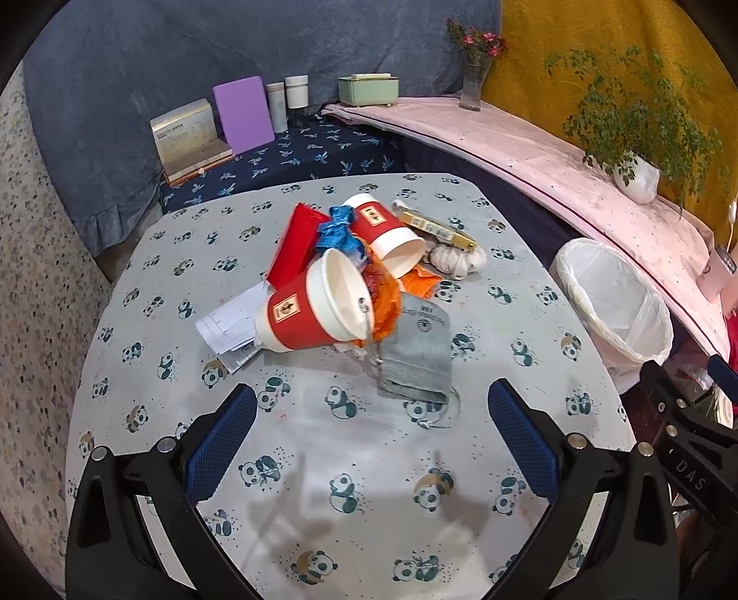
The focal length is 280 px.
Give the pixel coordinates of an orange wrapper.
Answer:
(385, 296)

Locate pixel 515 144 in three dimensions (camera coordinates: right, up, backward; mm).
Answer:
(422, 449, -653)

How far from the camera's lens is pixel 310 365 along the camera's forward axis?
0.260 m

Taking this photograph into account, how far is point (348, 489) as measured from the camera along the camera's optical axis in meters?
0.187

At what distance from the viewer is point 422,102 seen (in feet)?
3.045

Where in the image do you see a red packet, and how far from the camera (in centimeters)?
[295, 245], 25.4 centimeters

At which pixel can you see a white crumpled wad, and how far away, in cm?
(456, 261), 31.3 cm

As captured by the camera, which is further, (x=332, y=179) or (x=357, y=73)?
(x=357, y=73)

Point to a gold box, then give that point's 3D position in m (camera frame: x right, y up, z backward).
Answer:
(436, 226), at (0.073, 0.080, -0.299)

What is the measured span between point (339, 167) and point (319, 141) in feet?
0.427

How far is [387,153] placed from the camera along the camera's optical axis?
812 mm

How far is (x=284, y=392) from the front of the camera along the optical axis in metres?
0.243

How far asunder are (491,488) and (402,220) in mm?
275

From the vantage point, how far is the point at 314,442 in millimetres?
213

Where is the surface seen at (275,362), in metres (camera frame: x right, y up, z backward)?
(-0.092, -0.061, -0.261)

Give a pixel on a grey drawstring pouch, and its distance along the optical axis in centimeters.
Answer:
(417, 351), 24.9 centimeters

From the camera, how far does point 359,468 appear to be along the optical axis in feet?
0.653

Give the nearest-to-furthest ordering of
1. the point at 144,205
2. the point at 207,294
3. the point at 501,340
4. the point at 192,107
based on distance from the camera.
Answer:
the point at 501,340 → the point at 207,294 → the point at 192,107 → the point at 144,205

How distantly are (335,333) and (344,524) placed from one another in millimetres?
153

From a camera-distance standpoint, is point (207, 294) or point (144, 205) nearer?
point (207, 294)

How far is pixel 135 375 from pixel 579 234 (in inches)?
30.73

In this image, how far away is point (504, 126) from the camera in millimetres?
805

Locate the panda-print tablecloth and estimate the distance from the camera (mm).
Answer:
(346, 462), 202 mm
